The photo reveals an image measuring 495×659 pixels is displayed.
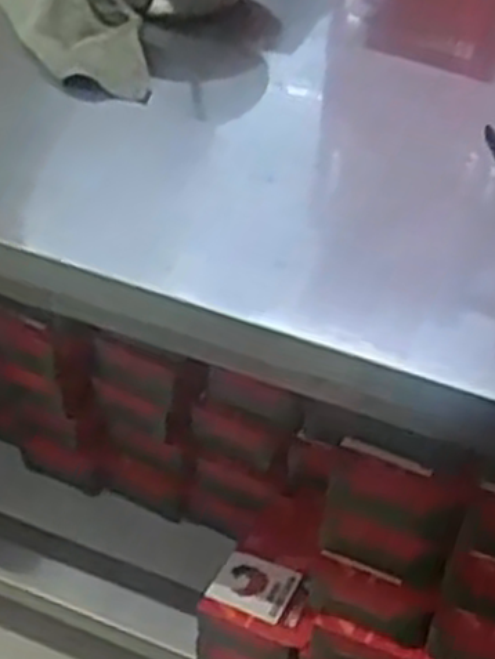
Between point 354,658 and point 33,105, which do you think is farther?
point 354,658

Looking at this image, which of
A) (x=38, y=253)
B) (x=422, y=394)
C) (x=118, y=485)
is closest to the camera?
(x=422, y=394)

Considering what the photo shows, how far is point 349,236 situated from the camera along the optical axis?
81.7 cm

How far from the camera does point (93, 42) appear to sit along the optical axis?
0.967 m

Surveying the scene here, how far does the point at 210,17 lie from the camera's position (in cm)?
103.5

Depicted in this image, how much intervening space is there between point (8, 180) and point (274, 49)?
315 millimetres

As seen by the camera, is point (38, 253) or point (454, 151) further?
point (454, 151)

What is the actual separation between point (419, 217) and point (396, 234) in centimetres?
3.5

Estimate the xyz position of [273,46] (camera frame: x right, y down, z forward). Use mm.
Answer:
(25, -261, 1022)

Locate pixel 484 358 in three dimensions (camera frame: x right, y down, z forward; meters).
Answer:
(0.157, 0.019, 0.697)

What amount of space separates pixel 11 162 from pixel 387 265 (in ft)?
0.982

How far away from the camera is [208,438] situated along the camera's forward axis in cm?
126.6

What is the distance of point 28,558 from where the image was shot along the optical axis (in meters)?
1.297

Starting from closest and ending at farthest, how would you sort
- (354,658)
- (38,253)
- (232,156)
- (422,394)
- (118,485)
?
1. (422,394)
2. (38,253)
3. (232,156)
4. (354,658)
5. (118,485)

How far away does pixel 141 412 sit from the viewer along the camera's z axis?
4.155 feet

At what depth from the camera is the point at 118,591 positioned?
4.183ft

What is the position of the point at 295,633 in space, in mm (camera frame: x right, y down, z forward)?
(48, 307, 1051)

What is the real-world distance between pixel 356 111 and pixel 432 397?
314mm

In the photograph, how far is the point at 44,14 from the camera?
966 mm

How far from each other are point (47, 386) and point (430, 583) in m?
0.533

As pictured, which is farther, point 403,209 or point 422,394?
point 403,209

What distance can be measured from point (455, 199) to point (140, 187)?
25.0 cm

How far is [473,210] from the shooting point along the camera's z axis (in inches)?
33.86
